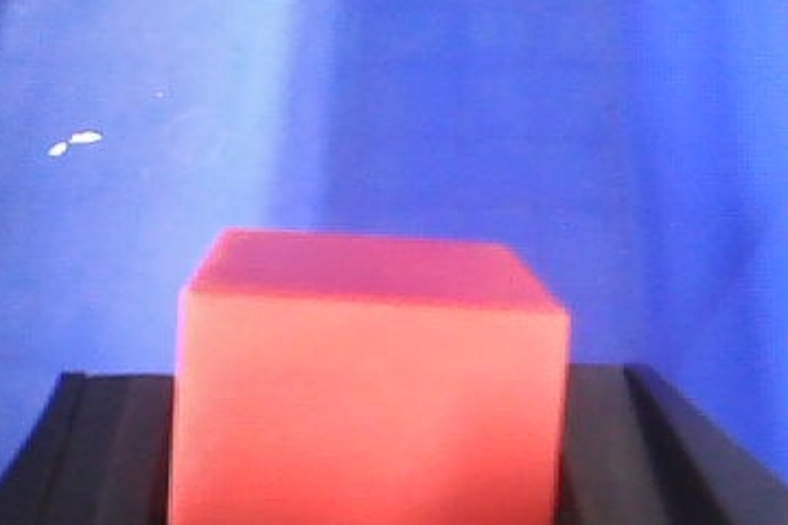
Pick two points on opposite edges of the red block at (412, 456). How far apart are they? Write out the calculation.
Actual span ≈ 3.2 cm
Edge pixels: (175, 441), (557, 466)
Span in pixels = √((557 − 175)² + (466 − 441)²) = 383 px
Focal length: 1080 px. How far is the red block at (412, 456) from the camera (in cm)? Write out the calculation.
Depth = focal length × actual span / span in pixels = 1080 × 3.2 / 383 = 9.0 cm
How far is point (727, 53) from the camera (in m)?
0.284
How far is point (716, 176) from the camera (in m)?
0.295
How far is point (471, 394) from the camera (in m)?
0.089
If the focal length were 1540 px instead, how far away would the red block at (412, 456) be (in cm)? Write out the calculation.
Depth = focal length × actual span / span in pixels = 1540 × 3.2 / 383 = 12.9 cm
